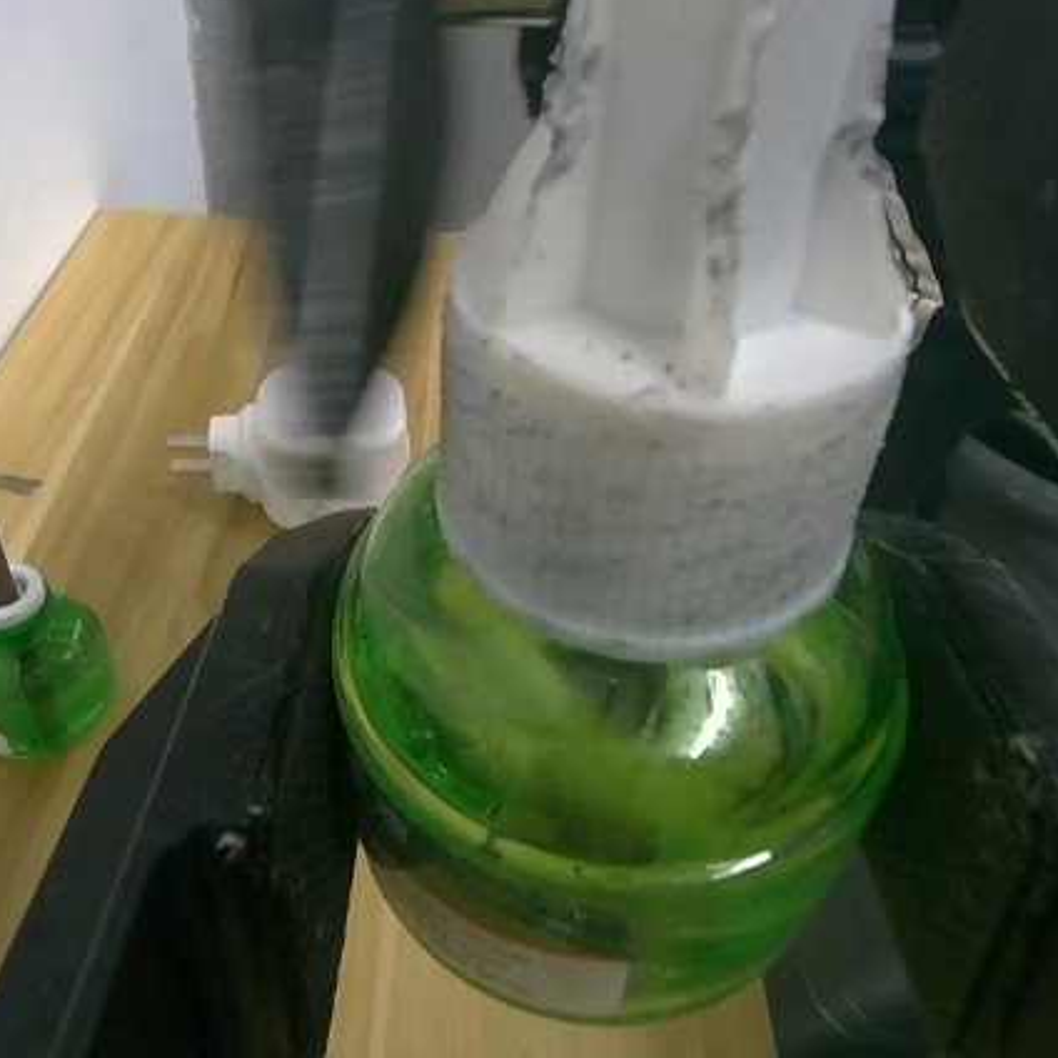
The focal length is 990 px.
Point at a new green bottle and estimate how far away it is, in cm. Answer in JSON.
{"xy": [620, 787], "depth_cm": 6.1}
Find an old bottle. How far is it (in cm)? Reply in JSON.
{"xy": [23, 664], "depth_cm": 26.8}
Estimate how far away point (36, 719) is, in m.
0.274
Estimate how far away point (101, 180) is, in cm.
54.0
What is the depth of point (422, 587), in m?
0.065
